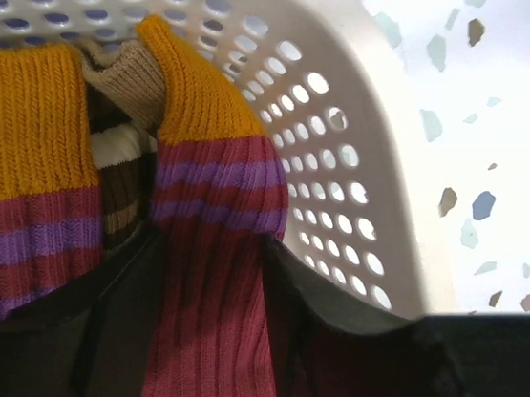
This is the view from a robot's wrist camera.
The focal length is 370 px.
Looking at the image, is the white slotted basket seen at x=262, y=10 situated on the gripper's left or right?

Right!

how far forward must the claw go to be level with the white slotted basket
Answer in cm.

1.5cm in the pointing direction.

